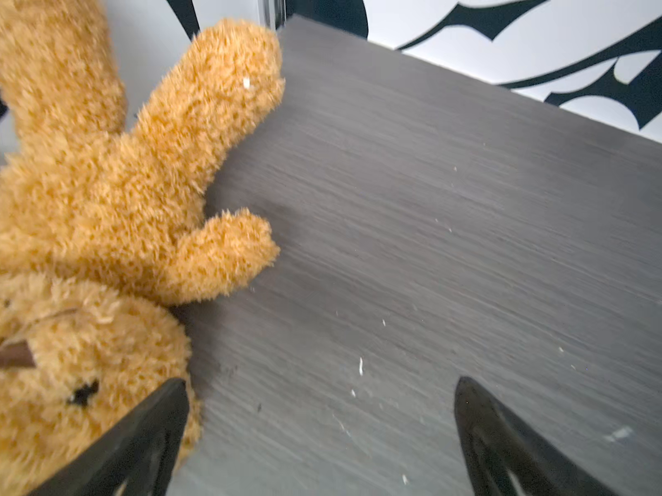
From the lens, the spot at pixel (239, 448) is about 17.8 cm away.
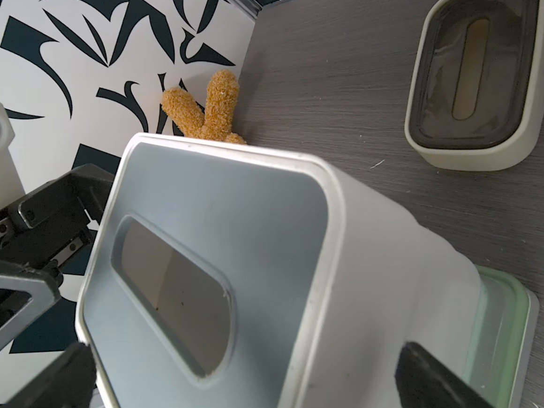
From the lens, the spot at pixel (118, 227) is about 20.1 cm away.
